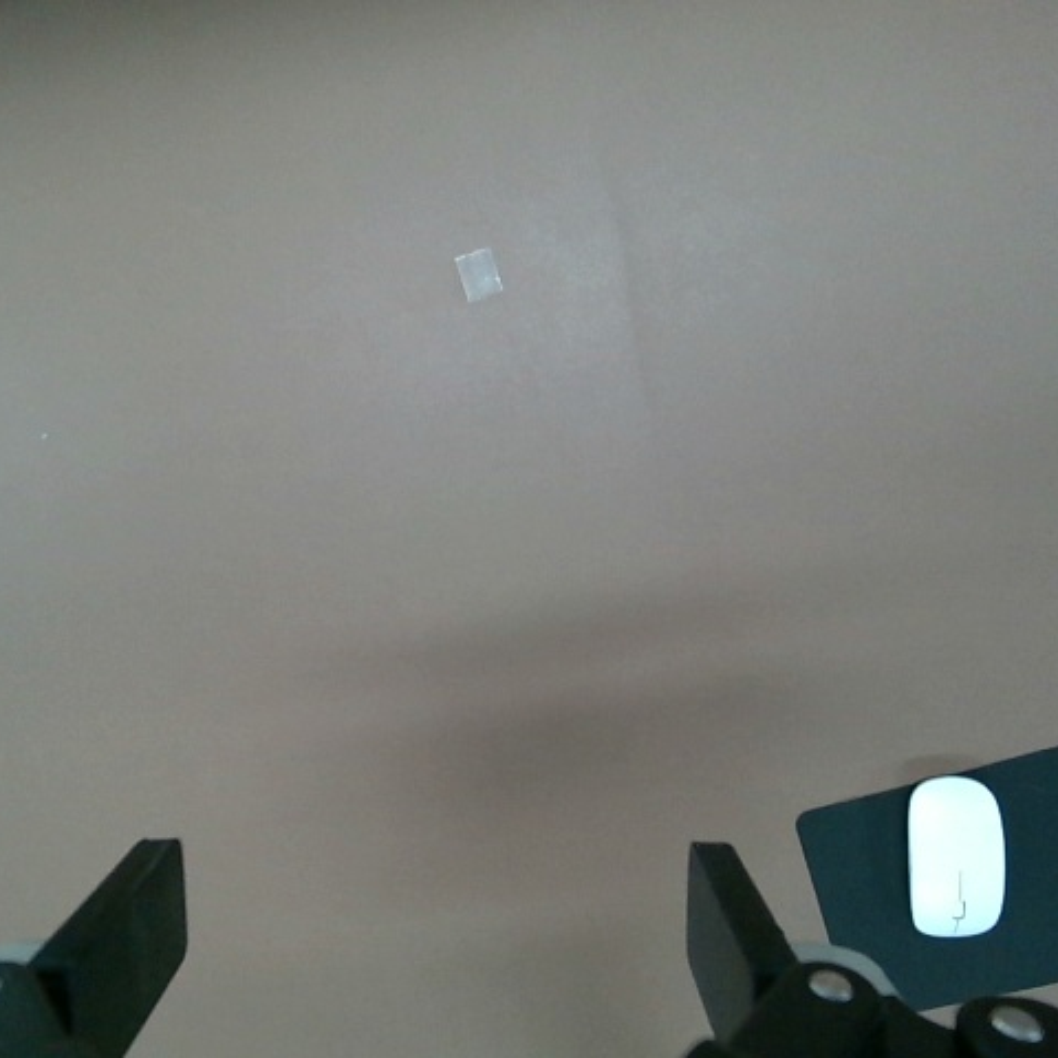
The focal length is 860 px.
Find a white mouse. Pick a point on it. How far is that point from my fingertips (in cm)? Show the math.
Where the fingertips would meet: pixel (438, 861), depth: about 16.4 cm
White mouse: pixel (959, 856), depth: about 54.5 cm
Forward = object depth - fingertip depth = 54.5 - 16.4 = 38.1 cm
Right of the fingertips: about 31.1 cm
Down from the fingertips: about 14.2 cm
Straight-line distance = sqrt(forward^2 + right^2 + down^2) = sqrt(38.1^2 + 31.1^2 + 14.2^2) = 51.2 cm
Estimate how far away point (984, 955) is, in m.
0.569
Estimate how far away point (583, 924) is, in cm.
60.0
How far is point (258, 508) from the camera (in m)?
0.585
